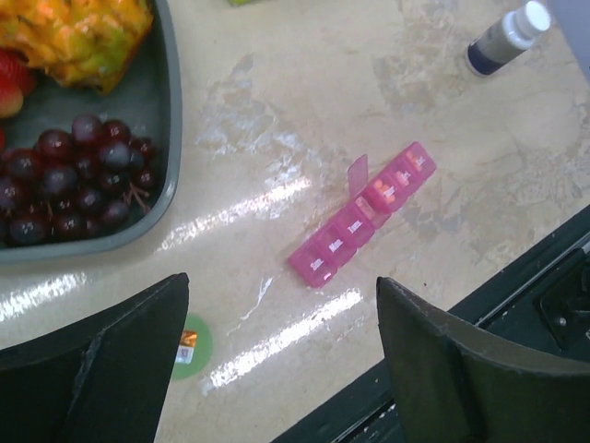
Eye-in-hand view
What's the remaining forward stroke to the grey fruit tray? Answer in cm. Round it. 16 centimetres
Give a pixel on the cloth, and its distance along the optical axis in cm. I can't see the cloth here.
